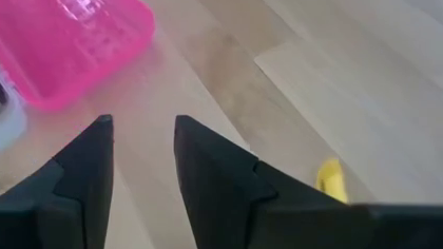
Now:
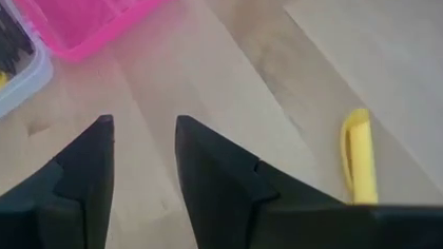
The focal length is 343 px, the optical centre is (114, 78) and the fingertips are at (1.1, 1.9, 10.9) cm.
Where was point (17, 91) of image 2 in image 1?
out of view
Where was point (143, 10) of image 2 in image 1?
[120, 60]
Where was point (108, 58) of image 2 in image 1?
[83, 108]
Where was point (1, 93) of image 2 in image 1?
out of view
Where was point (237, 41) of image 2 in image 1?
[211, 92]
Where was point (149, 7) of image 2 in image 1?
[125, 58]
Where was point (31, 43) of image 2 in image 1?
[4, 93]
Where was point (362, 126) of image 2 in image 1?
[335, 176]
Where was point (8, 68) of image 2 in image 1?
out of view
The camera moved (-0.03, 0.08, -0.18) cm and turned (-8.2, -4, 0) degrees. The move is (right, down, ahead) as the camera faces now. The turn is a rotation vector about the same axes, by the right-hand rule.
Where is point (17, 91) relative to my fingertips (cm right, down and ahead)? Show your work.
Same point in image 1: out of view, so can't triangulate
Estimated depth ≈ 27.5 cm
Right of the camera = (x − centre x) × depth / focal length = (17 − 114) × 27.5 / 343 = -7.8 cm
Down from the camera = (y − centre y) × depth / focal length = (91 − 78) × 27.5 / 343 = 1.0 cm
Offset = (right, down, depth) − fingertips = (-7.8, 1.0, 27.5) − (1.1, 1.9, 10.9) = (-8.9, -0.9, 16.6) cm
Would closing now pinch that exact spot? no
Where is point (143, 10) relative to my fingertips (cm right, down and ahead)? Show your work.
Same point in image 1: (120, 60)
Lens distortion: small
Corrected for the turn = (120, 60) rotated by (8.2, 4, 0) degrees = (144, 10)
Shift in x = 144 − 143 = 1 px, too small to triangulate
Estimated depth ≈ 28.5 cm
Right of the camera = (x − centre x) × depth / focal length = (143 − 114) × 28.5 / 343 = 2.4 cm
Down from the camera = (y − centre y) × depth / focal length = (10 − 78) × 28.5 / 343 = -5.7 cm
Offset = (right, down, depth) − fingertips = (2.4, -5.7, 28.5) − (1.1, 1.9, 10.9) = (1.3, -7.6, 17.6) cm
Would closing now pinch that exact spot? no
